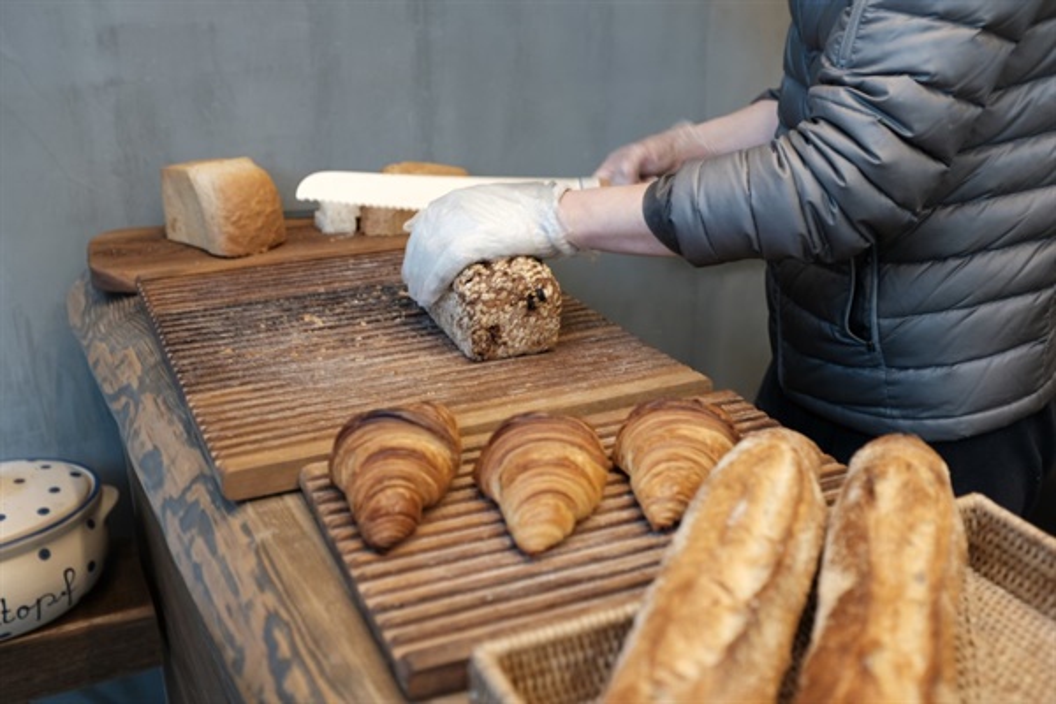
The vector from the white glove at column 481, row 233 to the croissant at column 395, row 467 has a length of 1 ft.
